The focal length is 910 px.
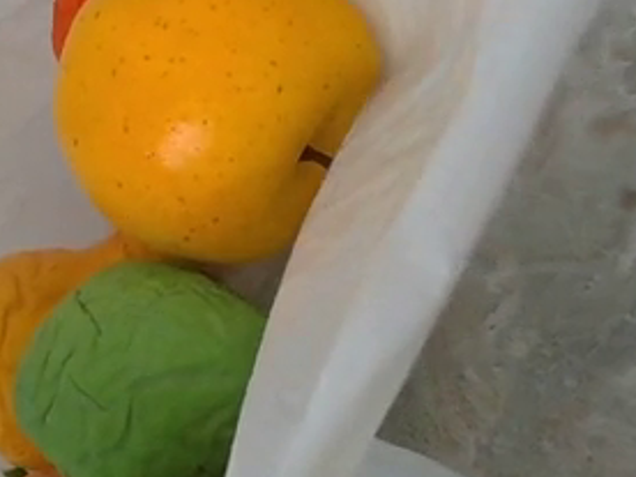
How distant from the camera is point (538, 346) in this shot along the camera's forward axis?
193mm

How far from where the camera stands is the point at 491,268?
20.7 centimetres

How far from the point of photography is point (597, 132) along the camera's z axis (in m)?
0.197

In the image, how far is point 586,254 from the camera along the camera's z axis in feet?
0.628

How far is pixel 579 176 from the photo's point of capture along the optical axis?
198 mm
